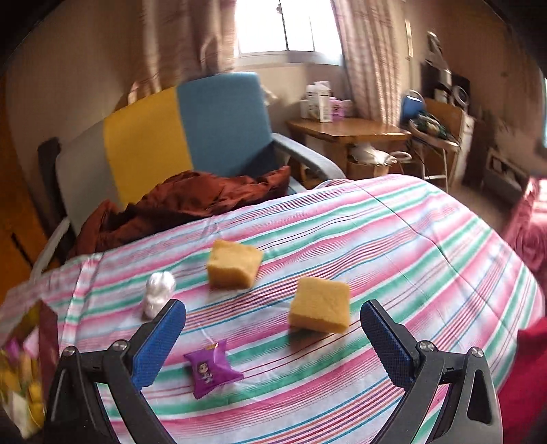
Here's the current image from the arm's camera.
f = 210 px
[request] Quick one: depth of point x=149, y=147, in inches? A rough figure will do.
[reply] 29 inches.
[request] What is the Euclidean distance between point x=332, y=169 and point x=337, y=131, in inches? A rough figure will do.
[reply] 14 inches.
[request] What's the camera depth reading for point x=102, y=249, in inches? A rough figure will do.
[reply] 17 inches.
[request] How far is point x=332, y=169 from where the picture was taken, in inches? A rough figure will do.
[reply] 23 inches.
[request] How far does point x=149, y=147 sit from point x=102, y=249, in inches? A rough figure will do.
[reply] 20 inches.
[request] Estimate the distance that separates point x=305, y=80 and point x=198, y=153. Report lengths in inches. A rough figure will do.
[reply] 33 inches.
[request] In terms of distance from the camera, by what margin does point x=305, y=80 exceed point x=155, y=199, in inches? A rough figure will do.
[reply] 21 inches.
